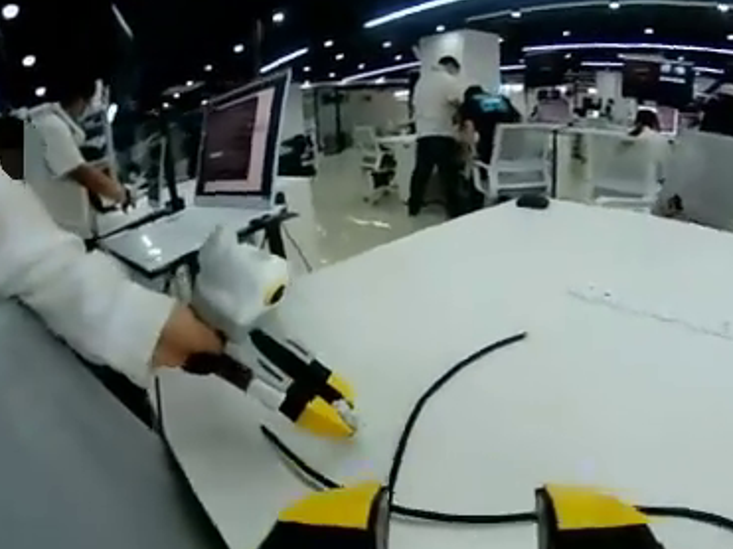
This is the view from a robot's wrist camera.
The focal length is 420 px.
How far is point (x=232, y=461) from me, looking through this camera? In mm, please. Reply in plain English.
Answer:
The distance from the camera to point (x=232, y=461) comes out to 378 millimetres.
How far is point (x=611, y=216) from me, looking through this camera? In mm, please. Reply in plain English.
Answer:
The distance from the camera to point (x=611, y=216) comes out to 964 millimetres.
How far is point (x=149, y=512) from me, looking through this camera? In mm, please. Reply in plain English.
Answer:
The distance from the camera to point (x=149, y=512) comes out to 287 millimetres.
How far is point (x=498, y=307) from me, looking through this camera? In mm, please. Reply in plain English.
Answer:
The distance from the camera to point (x=498, y=307) comes out to 586 millimetres.
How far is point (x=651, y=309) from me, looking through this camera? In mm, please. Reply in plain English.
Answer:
The distance from the camera to point (x=651, y=309) comes out to 503 millimetres.
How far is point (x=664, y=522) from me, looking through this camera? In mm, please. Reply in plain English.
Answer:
The distance from the camera to point (x=664, y=522) comes out to 211 millimetres.
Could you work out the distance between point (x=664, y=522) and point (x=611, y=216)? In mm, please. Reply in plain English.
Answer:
The distance separating point (x=664, y=522) and point (x=611, y=216) is roughly 938 millimetres.
